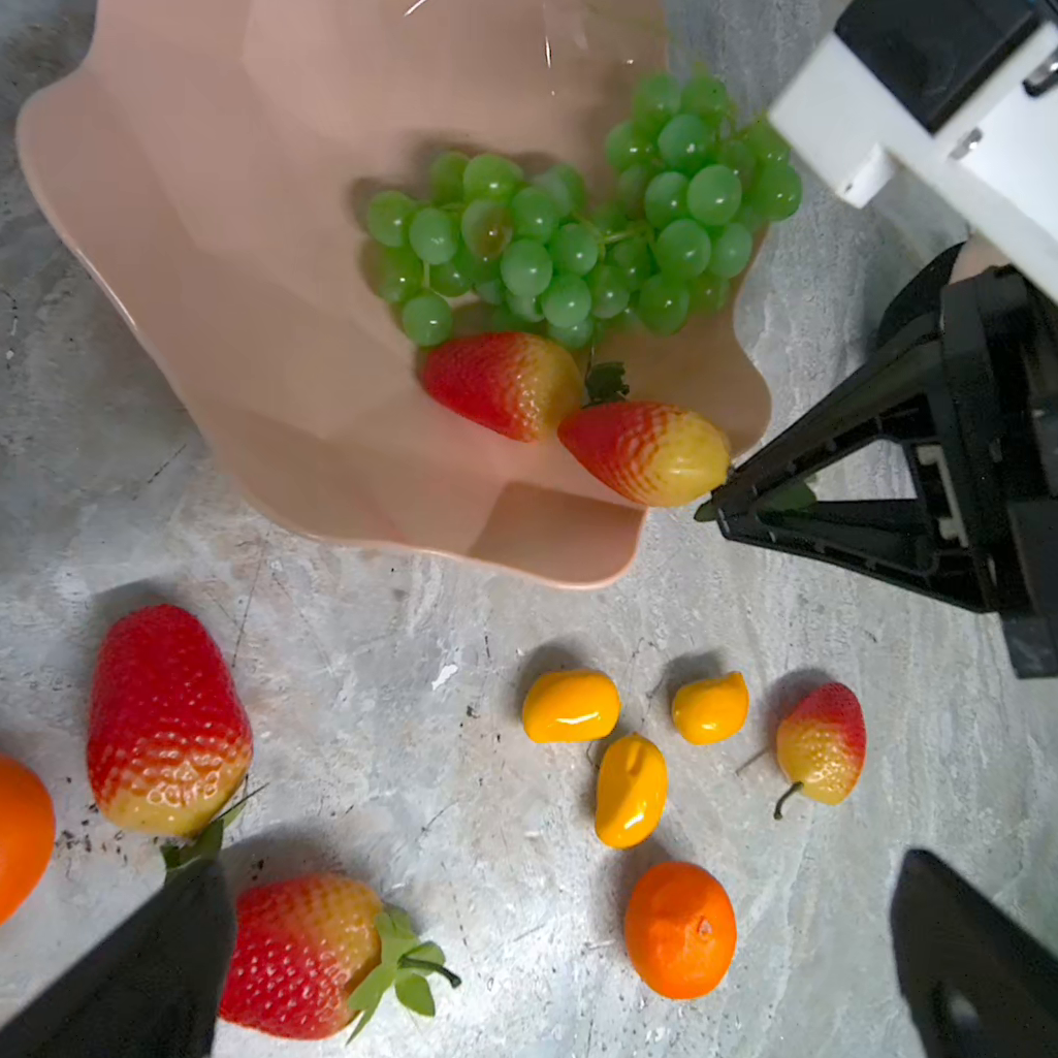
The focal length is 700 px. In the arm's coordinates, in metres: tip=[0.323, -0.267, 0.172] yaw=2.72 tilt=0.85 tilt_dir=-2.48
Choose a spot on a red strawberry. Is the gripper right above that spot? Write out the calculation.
Red strawberry: pixel (170, 726)
Spot straight below the gripper: (336, 761)
Gap right in the picture ≈ -0.050 m
Gap up in the picture ≈ 0.014 m
Picture right, in the arm's axes = (cos(yaw), sin(yaw)) = (cos(2.72), sin(2.72)) = (-0.912, 0.409)
Picture up, in the arm's axes = (-sin(yaw), cos(yaw)) = (-0.409, -0.912)
Move = gap right · picture right + gap up · picture up = -0.050 · (-0.912, 0.409) + 0.014 · (-0.409, -0.912) = (0.040, -0.033) m
New position = tip + move = (0.323, -0.267) + (0.040, -0.033) = (0.363, -0.300) m
Length of the move = √(0.040² + (-0.033)²) = 0.052 m
Lined up (within 0.02 m)? 0.052 ≥ 0.02, so no
